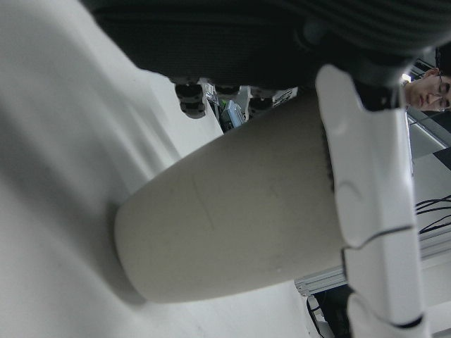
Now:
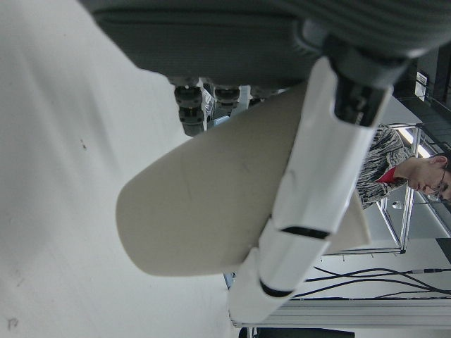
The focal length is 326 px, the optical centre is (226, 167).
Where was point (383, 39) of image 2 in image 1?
on the gripper
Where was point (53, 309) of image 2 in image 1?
out of view
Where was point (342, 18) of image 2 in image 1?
on the gripper
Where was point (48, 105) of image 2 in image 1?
[147, 157]
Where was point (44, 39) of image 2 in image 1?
[120, 89]
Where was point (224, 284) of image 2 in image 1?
hidden
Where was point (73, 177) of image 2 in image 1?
hidden
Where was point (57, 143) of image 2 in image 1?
hidden
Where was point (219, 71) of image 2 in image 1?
on the gripper
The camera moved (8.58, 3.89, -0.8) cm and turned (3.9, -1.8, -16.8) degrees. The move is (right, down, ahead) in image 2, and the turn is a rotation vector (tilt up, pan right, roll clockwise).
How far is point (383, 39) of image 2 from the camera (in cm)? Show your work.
In image 1: it moves with the camera, so can't triangulate
Depth ~ 7.3 cm
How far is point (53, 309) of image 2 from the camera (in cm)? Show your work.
In image 1: out of view, so can't triangulate
Depth ~ 23.0 cm
